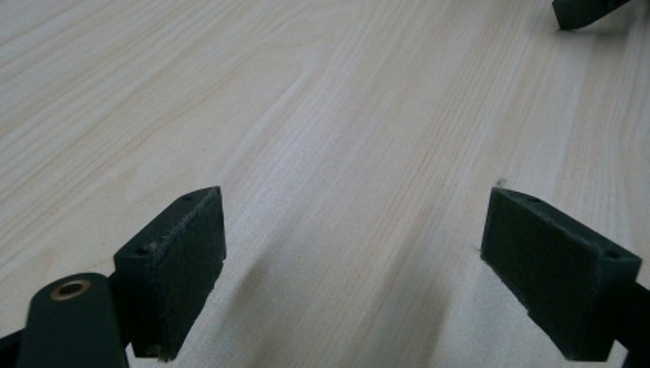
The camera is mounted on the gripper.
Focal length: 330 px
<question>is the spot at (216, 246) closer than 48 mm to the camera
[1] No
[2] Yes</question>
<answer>[1]</answer>
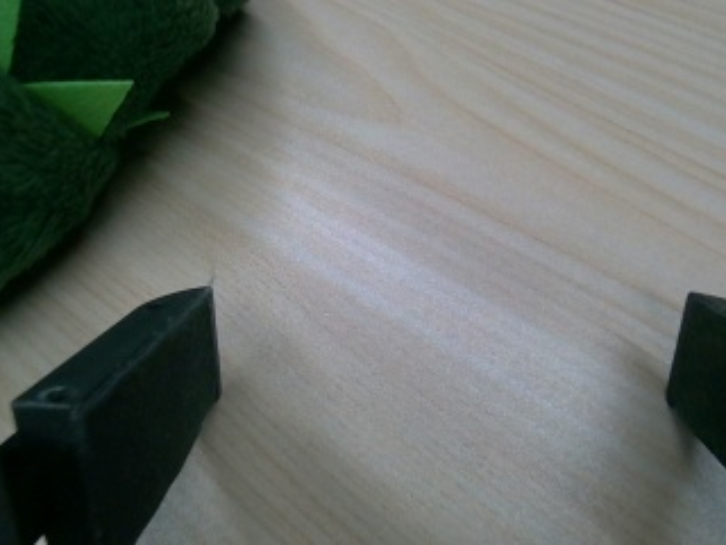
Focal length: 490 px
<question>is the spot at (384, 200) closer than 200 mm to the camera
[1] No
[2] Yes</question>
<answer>[2]</answer>
